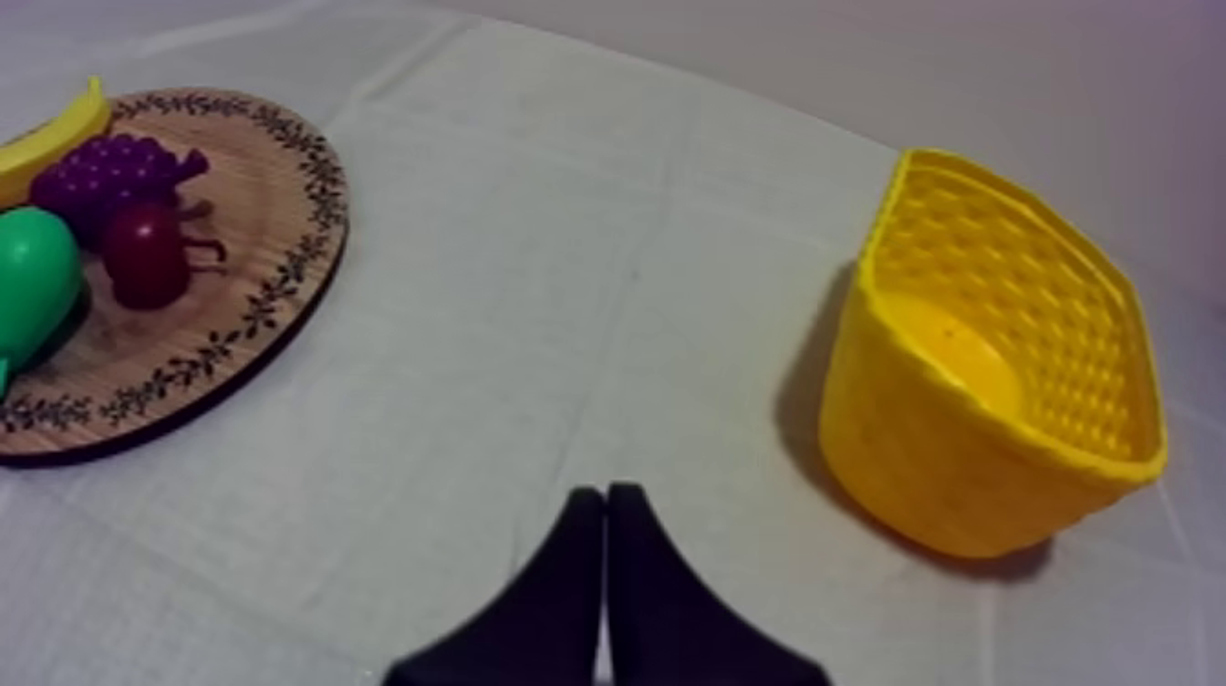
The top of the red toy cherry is 1.7 inches above the table.
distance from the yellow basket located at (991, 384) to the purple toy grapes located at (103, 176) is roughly 21.0 inches
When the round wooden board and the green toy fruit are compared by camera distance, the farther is the round wooden board.
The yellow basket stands 4.2 inches high.
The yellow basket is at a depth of 16.3 inches.
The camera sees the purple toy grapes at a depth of 11.2 inches.
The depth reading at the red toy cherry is 10.9 inches.
